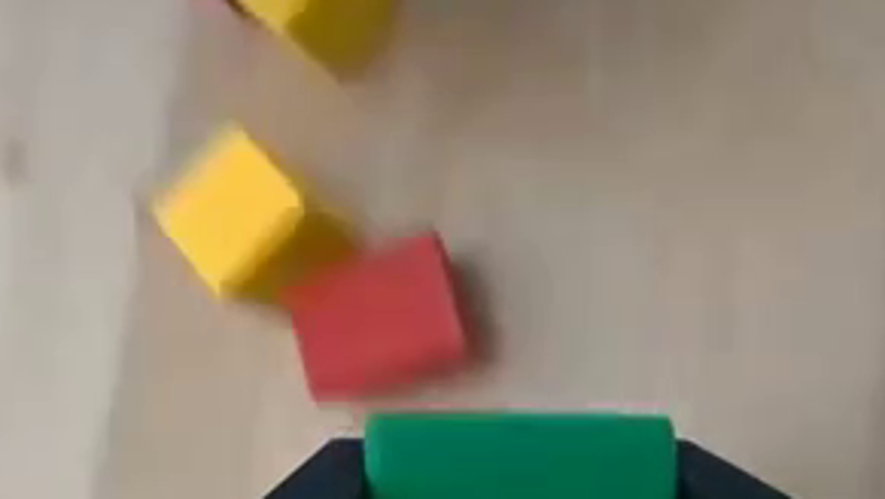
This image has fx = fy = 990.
The breadth of the yellow cube at column 256, row 238 is about 0.04m.
In reality, the red block at column 378, row 314 is 0.04m wide.
The distance from the yellow cube at column 256, row 238 to the red block at column 378, row 314 is 0.03m.
The camera is separated from the yellow cube at column 256, row 238 by 0.22m.
